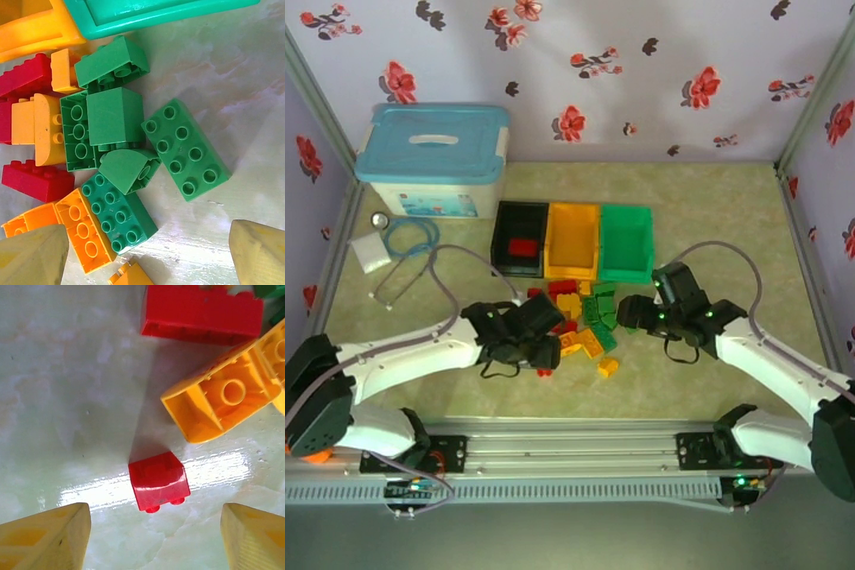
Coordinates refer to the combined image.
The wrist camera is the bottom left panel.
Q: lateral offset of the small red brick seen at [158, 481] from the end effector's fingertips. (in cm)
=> right 0.2
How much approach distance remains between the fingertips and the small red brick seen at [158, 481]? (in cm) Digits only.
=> 3.7
